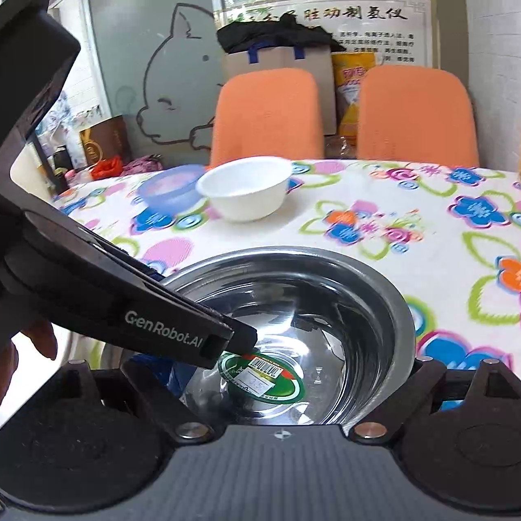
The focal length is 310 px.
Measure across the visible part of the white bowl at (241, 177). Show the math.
Real size ≈ 9.1 cm
Opposite edges: (206, 197), (288, 182)
Size in pixels = √((288 - 206)² + (197 - 182)²) = 83 px
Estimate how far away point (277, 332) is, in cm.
15.7
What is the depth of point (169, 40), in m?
1.141
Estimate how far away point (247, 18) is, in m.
1.004
